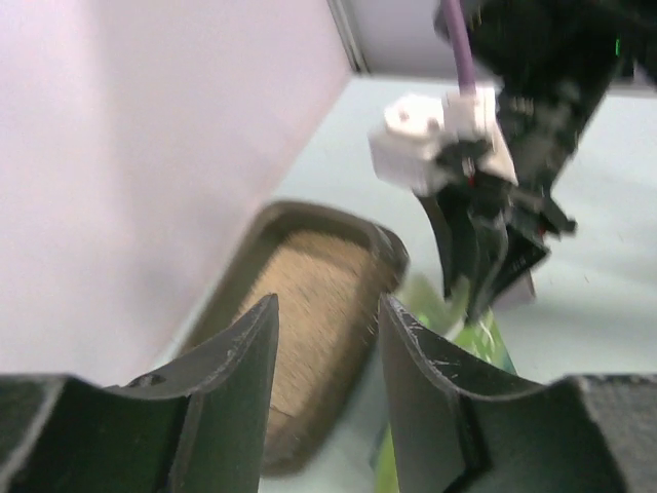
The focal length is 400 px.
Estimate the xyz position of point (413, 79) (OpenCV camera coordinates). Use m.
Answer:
(0.163, -0.342, 0.804)

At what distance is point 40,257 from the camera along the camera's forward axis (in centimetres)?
50.1

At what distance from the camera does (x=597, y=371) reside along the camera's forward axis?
448mm

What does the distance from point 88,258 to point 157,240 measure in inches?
4.13

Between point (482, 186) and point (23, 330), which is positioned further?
point (23, 330)

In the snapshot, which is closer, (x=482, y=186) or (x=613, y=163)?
(x=482, y=186)

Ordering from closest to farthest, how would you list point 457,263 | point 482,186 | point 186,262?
point 482,186 → point 457,263 → point 186,262

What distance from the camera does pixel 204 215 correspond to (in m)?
0.69

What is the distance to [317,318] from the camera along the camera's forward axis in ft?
1.94

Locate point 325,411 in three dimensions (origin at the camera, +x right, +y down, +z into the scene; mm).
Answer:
(-7, 184, 457)

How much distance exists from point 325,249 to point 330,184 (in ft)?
0.47

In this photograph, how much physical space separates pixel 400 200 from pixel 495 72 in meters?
0.42

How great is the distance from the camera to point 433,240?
603 millimetres

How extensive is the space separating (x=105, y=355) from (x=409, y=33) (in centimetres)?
80.1

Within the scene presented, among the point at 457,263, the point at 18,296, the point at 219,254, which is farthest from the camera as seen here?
the point at 219,254

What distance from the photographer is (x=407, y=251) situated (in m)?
0.55

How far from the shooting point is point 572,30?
224mm

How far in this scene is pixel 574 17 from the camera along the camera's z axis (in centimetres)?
21.8

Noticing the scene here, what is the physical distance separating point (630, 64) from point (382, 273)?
1.098 ft

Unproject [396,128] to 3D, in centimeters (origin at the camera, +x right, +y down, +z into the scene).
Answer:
(3.3, -6.1, 20.3)

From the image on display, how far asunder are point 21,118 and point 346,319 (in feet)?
1.43

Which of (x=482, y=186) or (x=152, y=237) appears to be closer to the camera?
(x=482, y=186)

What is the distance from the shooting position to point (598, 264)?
505 mm
